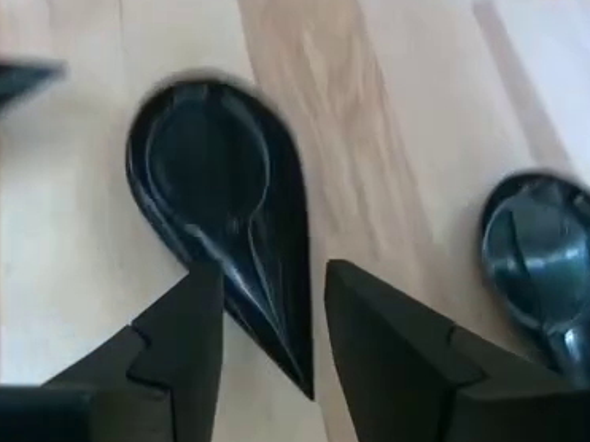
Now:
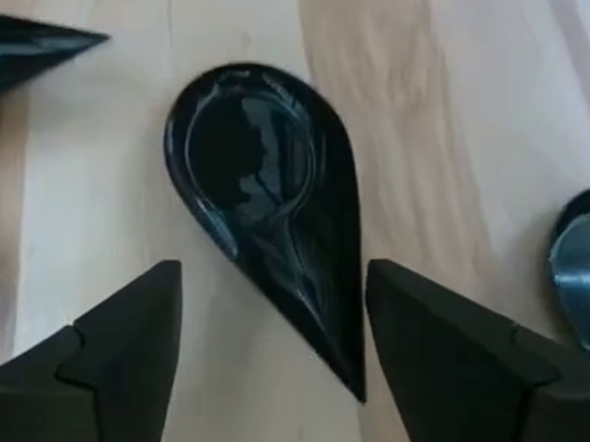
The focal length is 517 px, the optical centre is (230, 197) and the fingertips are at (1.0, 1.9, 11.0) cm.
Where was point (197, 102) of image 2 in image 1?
[153, 121]
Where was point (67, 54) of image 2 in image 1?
[29, 86]
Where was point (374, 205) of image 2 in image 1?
[322, 207]
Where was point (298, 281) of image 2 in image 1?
[253, 286]
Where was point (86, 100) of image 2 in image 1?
[51, 126]
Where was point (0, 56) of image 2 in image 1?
out of view
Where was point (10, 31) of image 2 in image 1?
out of view
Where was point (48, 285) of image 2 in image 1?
[26, 302]
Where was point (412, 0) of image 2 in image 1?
[347, 13]
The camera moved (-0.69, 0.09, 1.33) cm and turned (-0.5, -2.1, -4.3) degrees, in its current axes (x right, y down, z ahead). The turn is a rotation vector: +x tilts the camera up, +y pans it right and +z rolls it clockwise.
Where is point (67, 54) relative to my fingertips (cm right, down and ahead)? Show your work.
In image 1: (29, 86)
Lens distortion: small
Without the rotation = (29, 86) rotated by (0.5, 2.1, 4.3) degrees = (59, 69)
Parallax in y = 69 - 54 = 15 px
Pixels from centre = 69 - 197 = -128 px
Depth = (focal length * move down - pixels from centre * move ahead) / parallax = (517 * 0.09 - (-128) * 1.33) / 15 = (46.53 - (-170.24)) / 15 = 216.77 / 15 = 14.5 cm
Right of the camera = (x - centre x) * depth / focal length = (67 - 230) * 14.5 / 517 = -4.6 cm
Down from the camera = (y - centre y) * depth / focal length = (54 - 197) * 14.5 / 517 = -4.0 cm
From the fingertips = (right, down, depth) - fingertips = (-4.6, -4.0, 14.5) - (1.0, 1.9, 11.0) = (-5.6, -5.9, 3.5) cm
Between the fingers? no
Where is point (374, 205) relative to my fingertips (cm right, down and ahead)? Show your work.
In image 1: (322, 207)
Lens distortion: small
Without the rotation = (322, 207) rotated by (0.5, 2.1, 4.3) degrees = (341, 210)
Parallax in x = 341 - 374 = -33 px
Pixels from centre = 341 - 230 = 111 px
Depth = (focal length * move right - pixels from centre * move ahead) / parallax = (517 * (-0.69) - 111 * 1.33) / (-33) = (-356.73 - 147.63) / (-33) = -504.36 / (-33) = 15.3 cm
Right of the camera = (x - centre x) * depth / focal length = (374 - 230) * 15.3 / 517 = 4.3 cm
Down from the camera = (y - centre y) * depth / focal length = (205 - 197) * 15.3 / 517 = 0.2 cm
From the fingertips = (right, down, depth) - fingertips = (4.3, 0.2, 15.3) - (1.0, 1.9, 11.0) = (3.3, -1.7, 4.3) cm
Between the fingers? no
